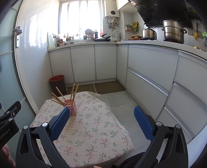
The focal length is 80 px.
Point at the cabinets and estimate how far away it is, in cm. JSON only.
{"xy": [84, 63], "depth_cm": 129.5}
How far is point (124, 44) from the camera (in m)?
1.005
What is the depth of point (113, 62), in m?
1.397
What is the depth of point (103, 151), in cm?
29.2
